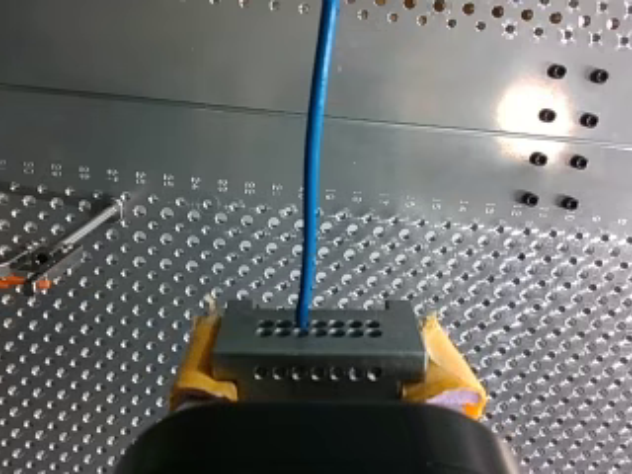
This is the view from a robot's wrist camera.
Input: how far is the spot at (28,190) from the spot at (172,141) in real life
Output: 11.3 centimetres
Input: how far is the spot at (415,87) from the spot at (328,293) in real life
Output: 16.6 centimetres
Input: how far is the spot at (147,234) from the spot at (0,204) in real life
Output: 10.8 centimetres
